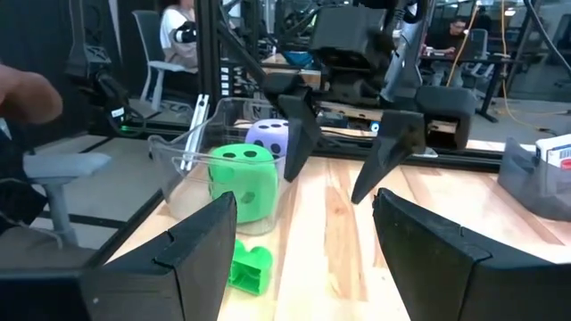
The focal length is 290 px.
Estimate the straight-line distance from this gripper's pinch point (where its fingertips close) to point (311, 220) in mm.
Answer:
293

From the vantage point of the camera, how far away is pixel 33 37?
2096mm

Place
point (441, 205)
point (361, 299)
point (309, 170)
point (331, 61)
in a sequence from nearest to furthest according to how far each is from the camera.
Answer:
point (331, 61) → point (361, 299) → point (441, 205) → point (309, 170)

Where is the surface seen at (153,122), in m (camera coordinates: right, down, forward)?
(-0.295, -0.081, 0.653)

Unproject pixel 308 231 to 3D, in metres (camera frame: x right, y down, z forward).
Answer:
(0.031, 0.093, 0.372)

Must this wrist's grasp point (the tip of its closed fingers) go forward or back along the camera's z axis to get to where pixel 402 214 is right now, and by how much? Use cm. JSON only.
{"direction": "back", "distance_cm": 2.4}

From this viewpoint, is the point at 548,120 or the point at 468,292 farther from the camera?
the point at 548,120

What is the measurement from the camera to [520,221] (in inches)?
16.10

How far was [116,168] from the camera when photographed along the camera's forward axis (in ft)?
7.337

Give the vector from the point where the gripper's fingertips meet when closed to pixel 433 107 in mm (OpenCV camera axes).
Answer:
(95, -55, 94)

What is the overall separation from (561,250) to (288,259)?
1.120ft

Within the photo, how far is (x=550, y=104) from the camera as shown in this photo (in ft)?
13.258

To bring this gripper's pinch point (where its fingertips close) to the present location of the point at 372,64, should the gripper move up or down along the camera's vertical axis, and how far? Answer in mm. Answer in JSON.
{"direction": "up", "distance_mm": 89}

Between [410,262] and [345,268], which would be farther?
[345,268]

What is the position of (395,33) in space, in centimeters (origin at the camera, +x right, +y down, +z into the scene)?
(10.0, -11.2, 25.8)

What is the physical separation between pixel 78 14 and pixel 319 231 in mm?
590

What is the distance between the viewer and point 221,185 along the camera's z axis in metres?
0.341

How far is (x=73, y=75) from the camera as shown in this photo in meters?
0.562

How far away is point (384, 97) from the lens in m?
0.242

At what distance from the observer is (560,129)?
127.62 inches

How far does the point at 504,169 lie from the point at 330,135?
32.4 centimetres

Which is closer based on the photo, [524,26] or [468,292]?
[468,292]

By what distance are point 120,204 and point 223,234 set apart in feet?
6.578

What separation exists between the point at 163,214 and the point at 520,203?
21.14 inches

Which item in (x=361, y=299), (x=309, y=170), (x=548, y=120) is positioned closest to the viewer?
(x=361, y=299)

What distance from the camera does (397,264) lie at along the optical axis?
8.9 cm

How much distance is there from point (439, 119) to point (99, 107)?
646 millimetres
